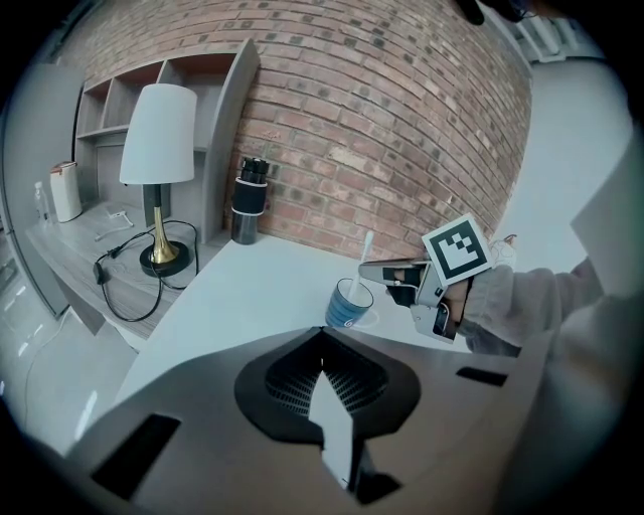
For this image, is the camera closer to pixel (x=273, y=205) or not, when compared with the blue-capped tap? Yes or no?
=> The camera can't see the blue-capped tap from here.
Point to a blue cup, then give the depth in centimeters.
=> (x=349, y=305), 24 cm
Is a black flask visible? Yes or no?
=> yes
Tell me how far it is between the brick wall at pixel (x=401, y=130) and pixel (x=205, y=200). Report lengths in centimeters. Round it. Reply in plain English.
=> Straight-line distance, the brick wall at pixel (x=401, y=130) to pixel (x=205, y=200): 64 cm.
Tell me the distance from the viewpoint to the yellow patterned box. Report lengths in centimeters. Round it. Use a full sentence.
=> This photo doesn't show any yellow patterned box.
